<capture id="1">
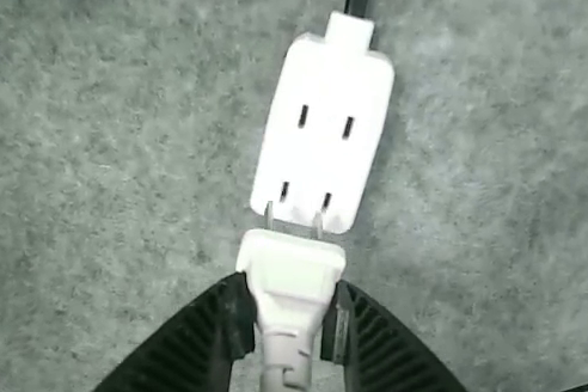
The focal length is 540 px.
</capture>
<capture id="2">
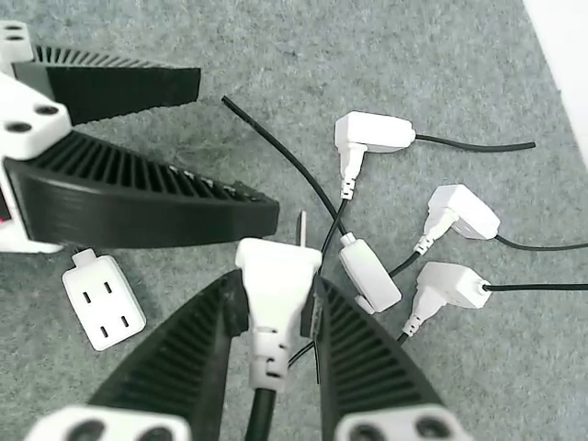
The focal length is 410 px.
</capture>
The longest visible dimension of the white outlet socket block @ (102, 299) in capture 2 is 5.8 centimetres.
